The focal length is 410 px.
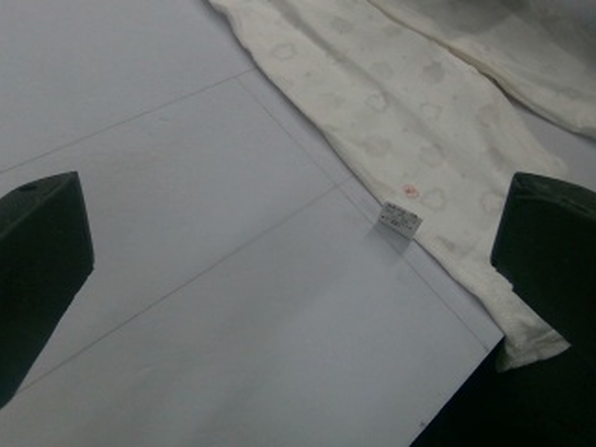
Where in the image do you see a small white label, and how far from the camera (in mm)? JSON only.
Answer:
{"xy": [399, 220], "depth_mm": 203}

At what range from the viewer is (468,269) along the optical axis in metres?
0.21

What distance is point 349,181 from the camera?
222 millimetres

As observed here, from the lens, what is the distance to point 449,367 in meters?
0.18

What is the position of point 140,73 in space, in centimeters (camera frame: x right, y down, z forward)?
(-9.0, -8.6, 22.4)

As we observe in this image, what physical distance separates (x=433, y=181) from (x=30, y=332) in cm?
21.1

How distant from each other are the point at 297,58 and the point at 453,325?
0.18 meters

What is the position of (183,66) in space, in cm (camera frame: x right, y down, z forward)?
(-6.8, -9.3, 23.4)

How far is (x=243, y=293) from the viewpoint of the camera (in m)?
0.18

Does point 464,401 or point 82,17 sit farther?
point 82,17

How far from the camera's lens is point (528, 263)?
8.2cm

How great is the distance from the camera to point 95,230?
0.17 meters

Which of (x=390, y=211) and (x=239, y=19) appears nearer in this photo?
(x=390, y=211)

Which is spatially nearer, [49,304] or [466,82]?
[49,304]

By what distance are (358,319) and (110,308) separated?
107mm

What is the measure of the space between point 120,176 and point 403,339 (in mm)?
153

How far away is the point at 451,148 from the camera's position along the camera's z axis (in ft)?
0.82

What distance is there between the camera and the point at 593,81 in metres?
0.32
